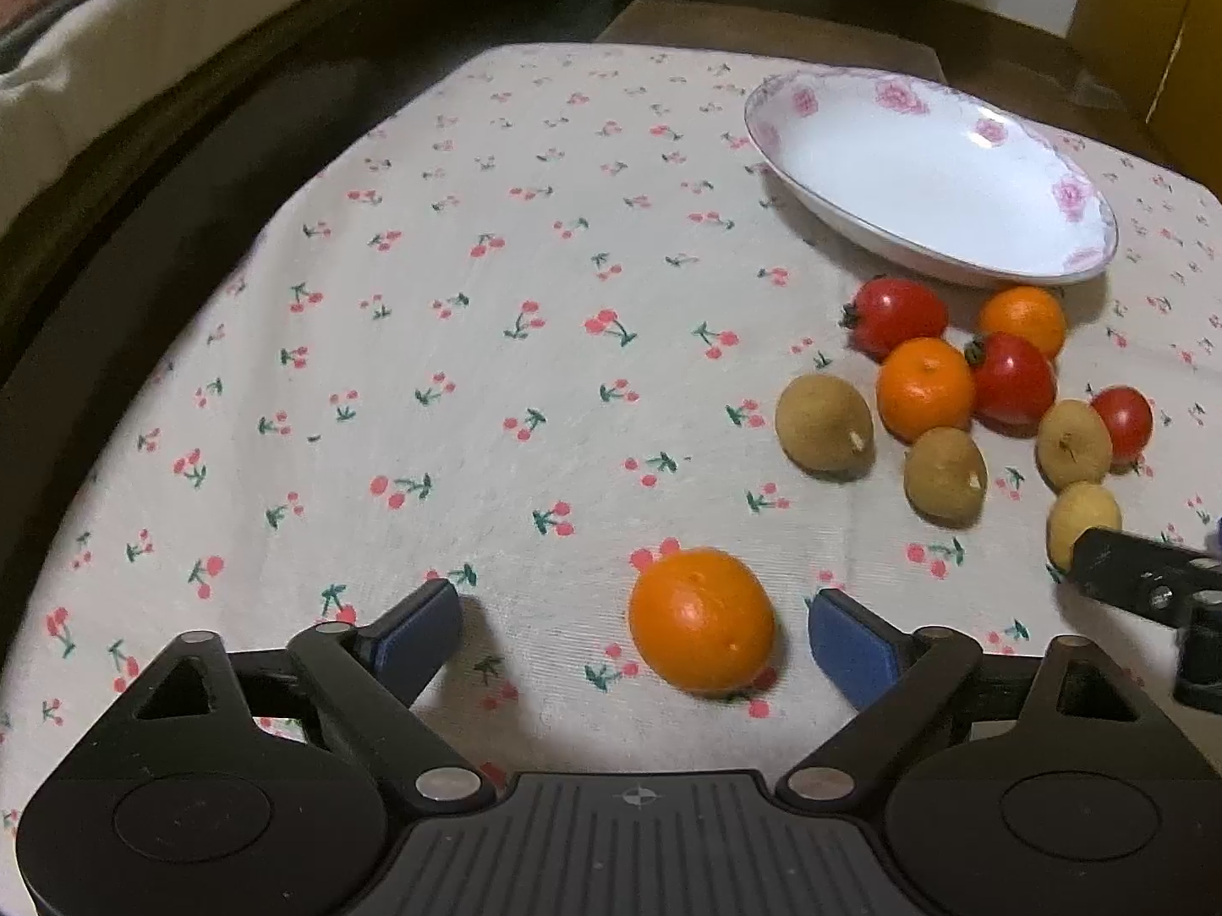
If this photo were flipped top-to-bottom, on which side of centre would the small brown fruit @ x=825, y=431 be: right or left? Right.
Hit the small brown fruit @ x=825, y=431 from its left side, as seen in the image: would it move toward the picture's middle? No.
